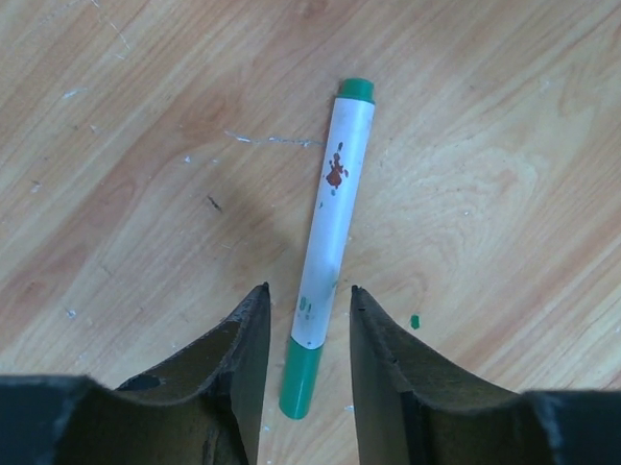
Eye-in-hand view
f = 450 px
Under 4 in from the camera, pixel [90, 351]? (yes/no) no
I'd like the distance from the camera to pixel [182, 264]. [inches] 6.3 in
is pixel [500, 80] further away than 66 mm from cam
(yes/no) yes
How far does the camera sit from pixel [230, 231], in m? 0.159 m
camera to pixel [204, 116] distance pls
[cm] 14.9 cm
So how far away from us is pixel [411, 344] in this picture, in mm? 96 mm
